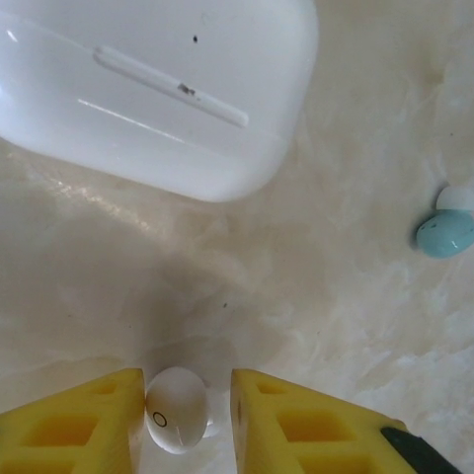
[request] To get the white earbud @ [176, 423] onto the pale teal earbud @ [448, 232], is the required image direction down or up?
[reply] up
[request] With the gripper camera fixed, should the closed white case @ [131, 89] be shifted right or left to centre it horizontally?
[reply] right
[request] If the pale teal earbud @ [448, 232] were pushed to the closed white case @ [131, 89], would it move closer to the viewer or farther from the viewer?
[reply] closer
